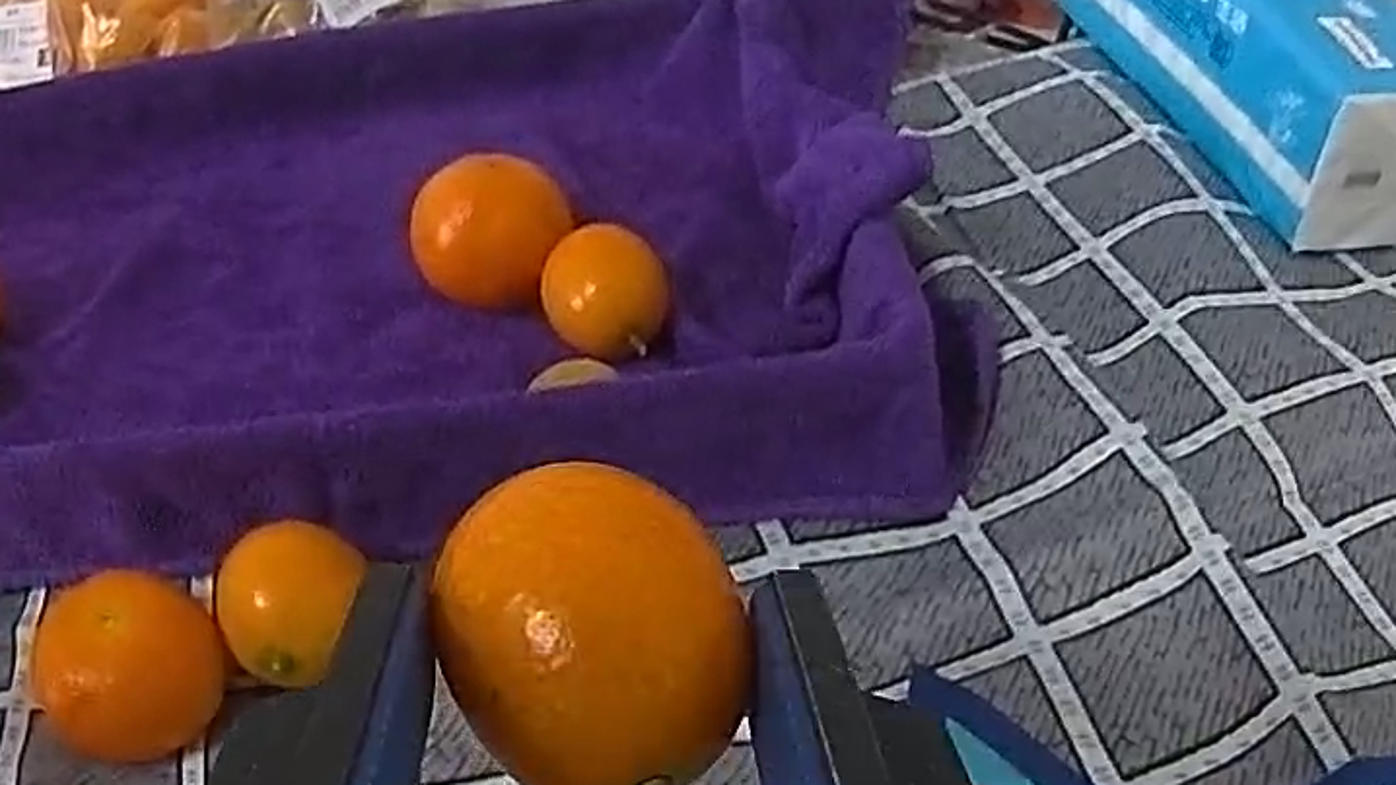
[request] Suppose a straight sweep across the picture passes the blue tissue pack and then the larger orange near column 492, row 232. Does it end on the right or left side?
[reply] left
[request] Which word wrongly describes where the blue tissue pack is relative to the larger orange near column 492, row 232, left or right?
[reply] left
